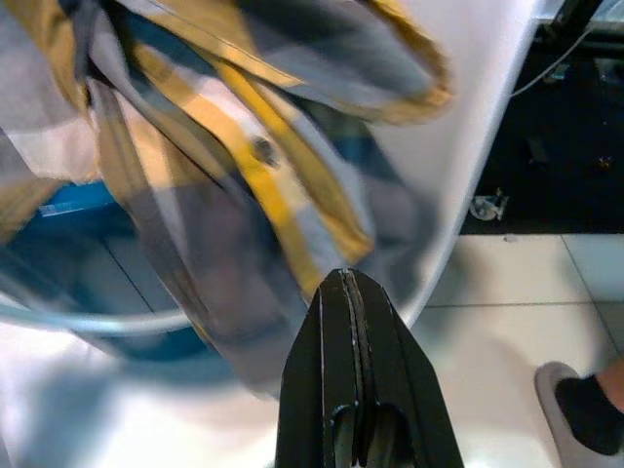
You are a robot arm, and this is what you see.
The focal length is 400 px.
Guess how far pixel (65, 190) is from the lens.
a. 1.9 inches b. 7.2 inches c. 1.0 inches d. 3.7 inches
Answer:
b. 7.2 inches
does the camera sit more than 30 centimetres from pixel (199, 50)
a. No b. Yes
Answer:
a. No
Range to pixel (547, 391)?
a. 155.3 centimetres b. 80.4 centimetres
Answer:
b. 80.4 centimetres
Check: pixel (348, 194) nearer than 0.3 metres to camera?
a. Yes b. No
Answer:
a. Yes
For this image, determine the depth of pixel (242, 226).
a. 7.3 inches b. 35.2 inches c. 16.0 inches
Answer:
a. 7.3 inches
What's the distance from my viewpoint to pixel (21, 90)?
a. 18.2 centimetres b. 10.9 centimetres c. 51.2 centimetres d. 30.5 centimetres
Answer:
a. 18.2 centimetres
